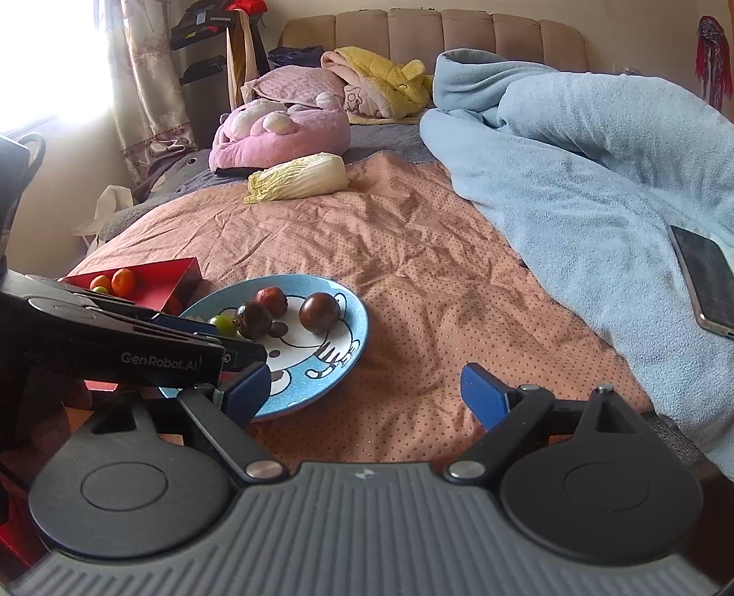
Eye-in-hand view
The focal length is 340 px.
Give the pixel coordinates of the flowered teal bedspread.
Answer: No flowered teal bedspread in view, so I can't say.
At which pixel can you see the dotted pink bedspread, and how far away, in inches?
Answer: column 413, row 284, 14.1 inches
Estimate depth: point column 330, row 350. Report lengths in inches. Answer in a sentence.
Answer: From the lens, point column 330, row 350 is about 12.0 inches away.
